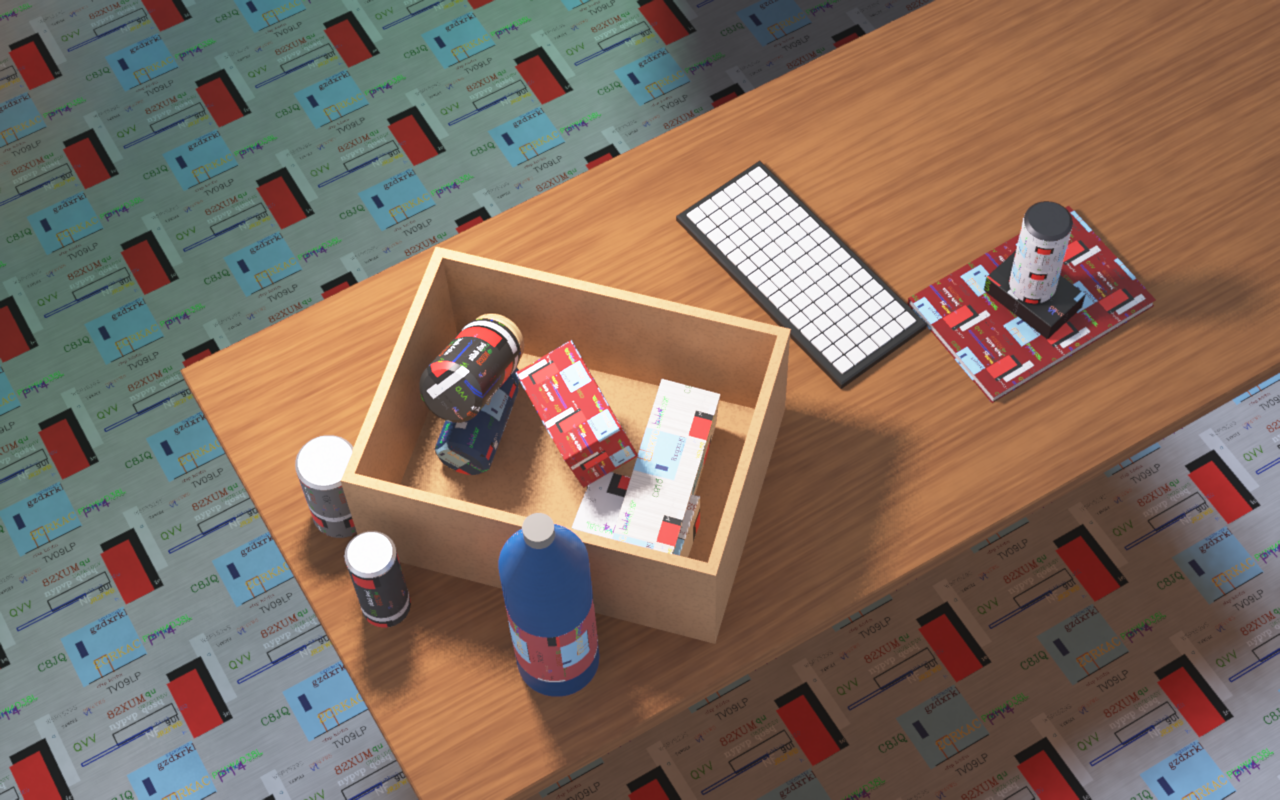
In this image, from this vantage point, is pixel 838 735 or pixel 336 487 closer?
pixel 336 487

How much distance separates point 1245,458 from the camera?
3164 millimetres

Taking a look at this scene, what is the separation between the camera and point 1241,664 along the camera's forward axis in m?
2.999

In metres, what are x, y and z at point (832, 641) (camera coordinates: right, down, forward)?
(0.277, 0.348, 3.033)

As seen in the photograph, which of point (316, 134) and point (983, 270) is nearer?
point (983, 270)

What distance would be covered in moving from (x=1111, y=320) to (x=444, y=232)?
132.2 centimetres

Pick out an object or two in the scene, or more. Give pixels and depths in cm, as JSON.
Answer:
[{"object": "box", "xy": [668, 466], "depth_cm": 226.3}, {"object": "keyboard", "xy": [801, 274], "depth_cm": 246.3}]

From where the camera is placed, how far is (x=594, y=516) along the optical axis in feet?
7.392

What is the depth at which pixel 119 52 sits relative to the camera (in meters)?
3.615

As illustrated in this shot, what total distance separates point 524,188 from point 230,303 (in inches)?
20.09

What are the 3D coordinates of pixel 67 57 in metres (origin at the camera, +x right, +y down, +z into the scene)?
(-0.982, -0.587, 3.613)

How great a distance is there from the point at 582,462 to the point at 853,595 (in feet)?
1.078

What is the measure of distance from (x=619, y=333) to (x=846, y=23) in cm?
144.6

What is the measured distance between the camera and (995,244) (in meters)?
2.493

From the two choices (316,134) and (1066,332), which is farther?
(316,134)

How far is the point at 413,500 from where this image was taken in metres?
2.156

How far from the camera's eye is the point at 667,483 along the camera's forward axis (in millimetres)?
2254

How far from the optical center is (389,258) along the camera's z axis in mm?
3387
